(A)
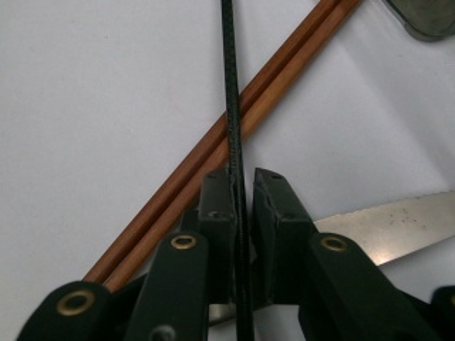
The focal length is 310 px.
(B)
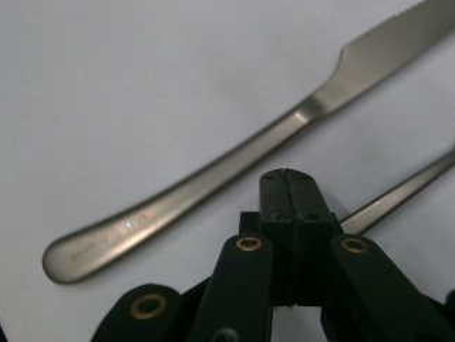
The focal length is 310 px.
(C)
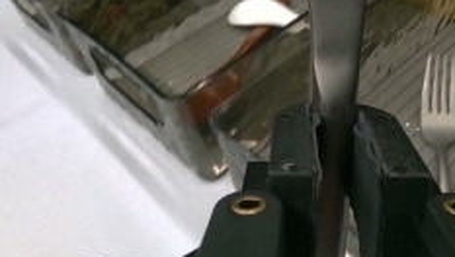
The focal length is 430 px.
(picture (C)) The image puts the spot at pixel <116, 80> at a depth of 0.315 m.
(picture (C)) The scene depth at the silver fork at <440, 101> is 0.276 m.
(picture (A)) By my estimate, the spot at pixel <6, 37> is 0.147 m from the camera.
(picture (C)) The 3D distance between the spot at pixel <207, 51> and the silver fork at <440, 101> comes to 0.198 m.
